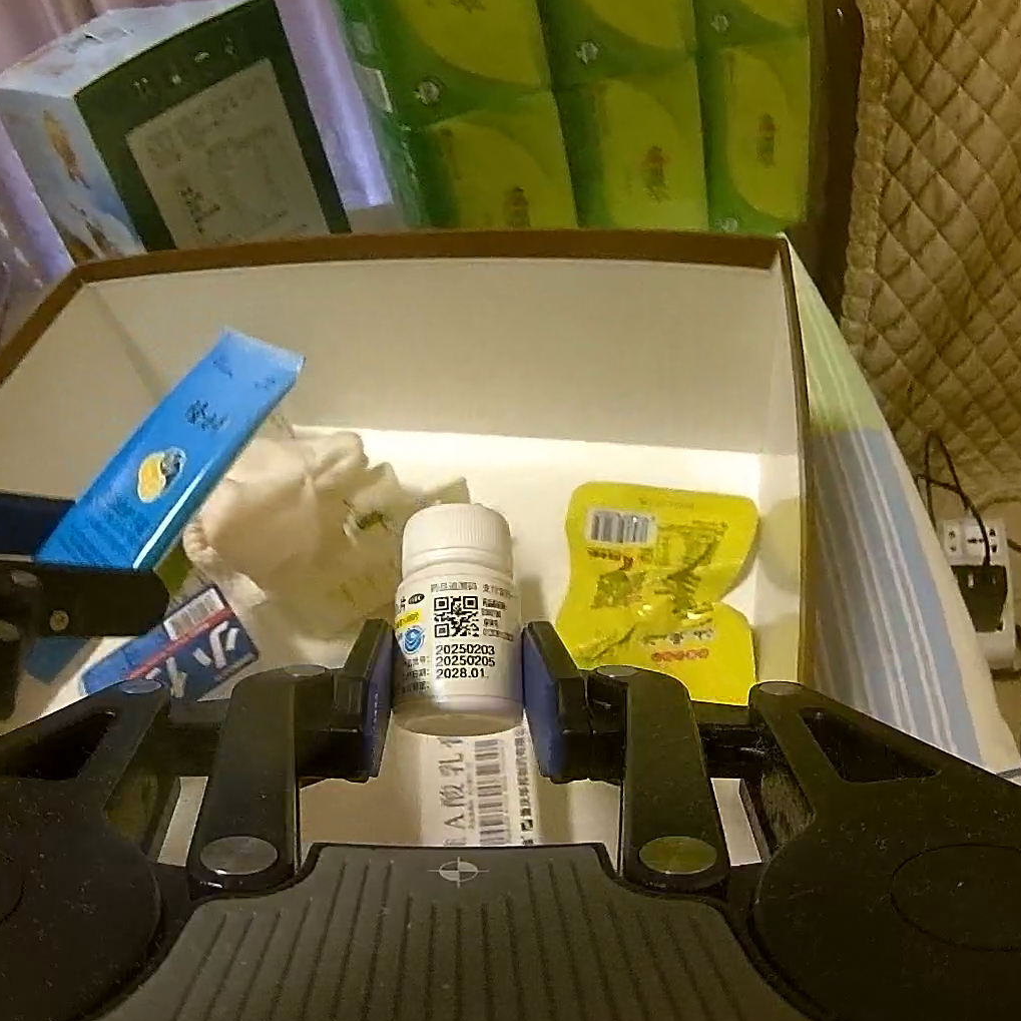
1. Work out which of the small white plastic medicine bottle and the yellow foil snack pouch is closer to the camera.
small white plastic medicine bottle
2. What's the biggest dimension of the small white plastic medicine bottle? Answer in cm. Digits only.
4.1
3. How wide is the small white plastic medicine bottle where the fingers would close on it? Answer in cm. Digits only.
2.2
